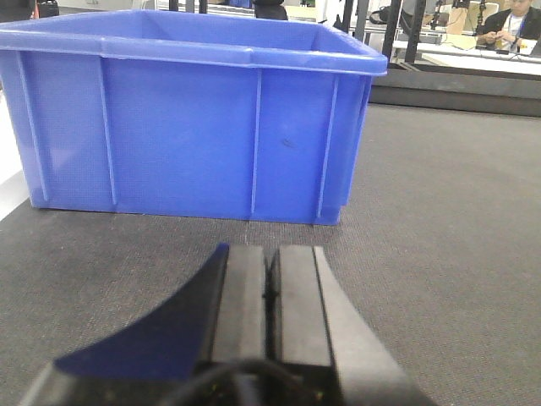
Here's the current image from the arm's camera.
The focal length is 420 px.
depth of the belt @ (x=456, y=253)
15.9 inches
Of pixel (x=59, y=308) and pixel (x=182, y=195), which has the smaller depth?
pixel (x=59, y=308)
Of pixel (x=192, y=339) and pixel (x=24, y=112), which has the smaller depth?
pixel (x=192, y=339)
Which is nearer in depth, pixel (x=390, y=107) or pixel (x=162, y=298)?
pixel (x=162, y=298)
Tell me how far into the scene pixel (x=354, y=329) sits, measured from the camera.
3.3 inches
what's the real distance the belt @ (x=456, y=253) to pixel (x=24, y=112)
16.5 inches
